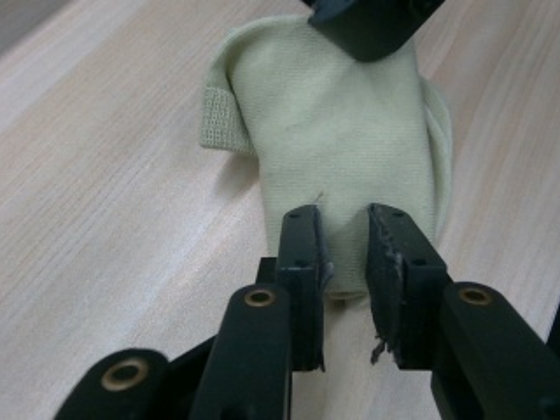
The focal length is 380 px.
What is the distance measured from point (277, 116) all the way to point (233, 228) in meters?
0.039

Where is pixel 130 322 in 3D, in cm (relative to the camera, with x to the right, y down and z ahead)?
(-4.4, 3.4, 11.7)

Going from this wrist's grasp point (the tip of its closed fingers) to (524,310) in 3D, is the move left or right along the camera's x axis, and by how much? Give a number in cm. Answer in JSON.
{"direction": "right", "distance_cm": 5.8}

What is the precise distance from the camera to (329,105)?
11.0 cm

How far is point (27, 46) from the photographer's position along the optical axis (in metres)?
0.153

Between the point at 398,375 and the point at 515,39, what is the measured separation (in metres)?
0.141

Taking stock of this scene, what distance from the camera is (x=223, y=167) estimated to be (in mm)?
133

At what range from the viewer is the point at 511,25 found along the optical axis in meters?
0.151

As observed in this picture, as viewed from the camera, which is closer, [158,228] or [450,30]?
[158,228]

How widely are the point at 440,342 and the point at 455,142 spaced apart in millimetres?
91

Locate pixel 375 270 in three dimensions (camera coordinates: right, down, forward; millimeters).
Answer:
(22, 14, 87)

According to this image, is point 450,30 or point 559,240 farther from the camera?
point 450,30

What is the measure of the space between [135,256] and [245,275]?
3.5 centimetres

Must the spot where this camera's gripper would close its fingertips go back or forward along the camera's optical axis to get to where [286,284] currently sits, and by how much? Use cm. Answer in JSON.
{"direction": "back", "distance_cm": 4.2}

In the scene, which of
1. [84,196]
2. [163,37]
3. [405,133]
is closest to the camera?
[405,133]

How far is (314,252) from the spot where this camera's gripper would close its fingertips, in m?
0.039

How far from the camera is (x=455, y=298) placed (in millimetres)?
60

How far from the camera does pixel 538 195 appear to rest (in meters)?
0.126

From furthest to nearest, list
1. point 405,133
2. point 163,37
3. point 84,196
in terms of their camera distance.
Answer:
point 163,37, point 84,196, point 405,133

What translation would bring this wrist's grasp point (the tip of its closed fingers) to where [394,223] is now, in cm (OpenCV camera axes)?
(0.7, -0.5, -2.7)

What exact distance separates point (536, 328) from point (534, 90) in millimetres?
91

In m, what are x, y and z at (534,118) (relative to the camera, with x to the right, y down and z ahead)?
(0.097, -0.035, 0.136)

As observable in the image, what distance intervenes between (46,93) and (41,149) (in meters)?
0.023

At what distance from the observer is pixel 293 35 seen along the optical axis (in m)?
0.107

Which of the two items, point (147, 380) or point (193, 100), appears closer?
point (147, 380)

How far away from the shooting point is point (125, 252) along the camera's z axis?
0.124 meters

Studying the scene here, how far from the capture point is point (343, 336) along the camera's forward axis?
0.370 ft
